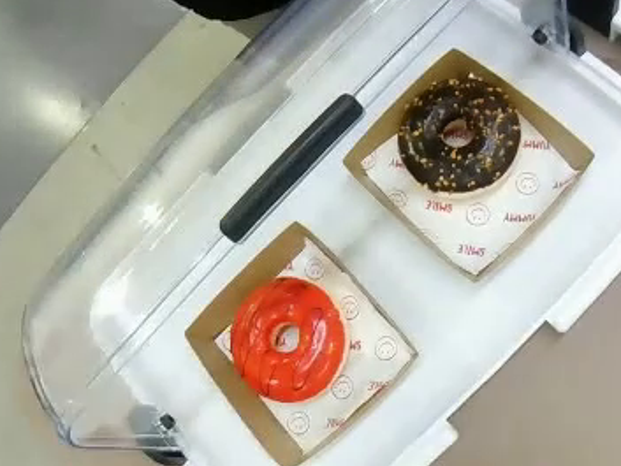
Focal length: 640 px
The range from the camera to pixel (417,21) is 32.5 centimeters.
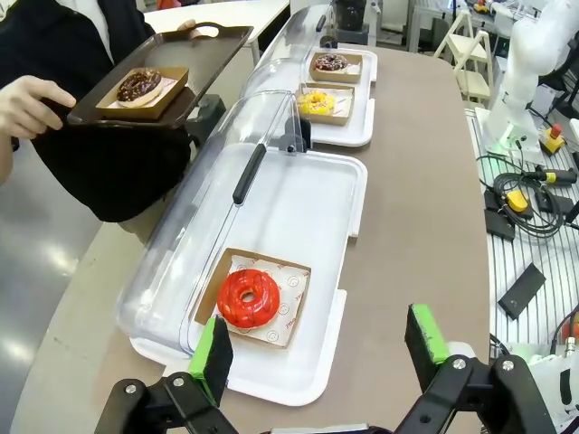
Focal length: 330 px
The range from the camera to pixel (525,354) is 50.7 centimeters.
